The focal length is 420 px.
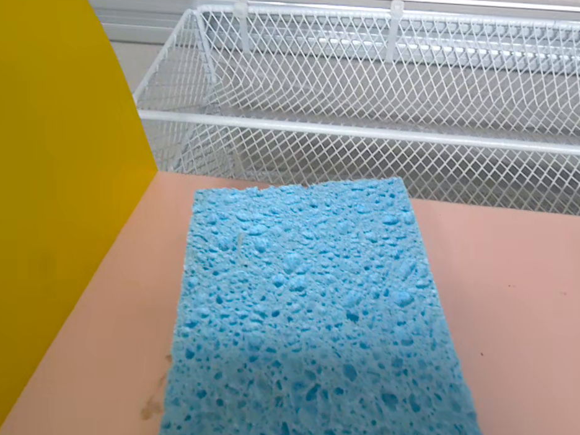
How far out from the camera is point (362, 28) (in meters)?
0.263

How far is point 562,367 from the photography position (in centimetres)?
10.9

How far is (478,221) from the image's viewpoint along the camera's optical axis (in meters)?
0.150

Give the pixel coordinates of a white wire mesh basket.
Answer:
(512, 95)

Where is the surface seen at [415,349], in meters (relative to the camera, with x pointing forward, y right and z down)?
(0.095, 0.030, 0.030)

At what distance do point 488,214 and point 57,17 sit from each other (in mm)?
149

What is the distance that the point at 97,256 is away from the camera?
14.4 centimetres

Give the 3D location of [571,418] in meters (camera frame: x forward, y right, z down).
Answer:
(0.100, 0.075, 0.050)

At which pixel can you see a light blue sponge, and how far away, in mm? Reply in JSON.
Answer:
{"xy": [307, 351], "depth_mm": 97}

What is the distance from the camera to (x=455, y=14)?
0.805ft

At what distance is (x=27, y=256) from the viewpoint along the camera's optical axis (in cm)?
11.8

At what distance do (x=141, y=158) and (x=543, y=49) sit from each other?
23.7cm

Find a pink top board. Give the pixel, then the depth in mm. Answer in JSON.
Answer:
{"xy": [577, 301], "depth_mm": 123}

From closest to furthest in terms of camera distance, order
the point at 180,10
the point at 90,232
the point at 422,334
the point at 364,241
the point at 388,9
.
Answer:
the point at 422,334
the point at 364,241
the point at 90,232
the point at 388,9
the point at 180,10

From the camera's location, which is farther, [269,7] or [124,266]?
[269,7]

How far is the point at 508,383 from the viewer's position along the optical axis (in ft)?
0.352

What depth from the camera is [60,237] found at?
12.9 centimetres

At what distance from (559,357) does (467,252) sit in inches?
1.68

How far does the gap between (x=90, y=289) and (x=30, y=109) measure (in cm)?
5.2

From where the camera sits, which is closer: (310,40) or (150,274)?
(150,274)
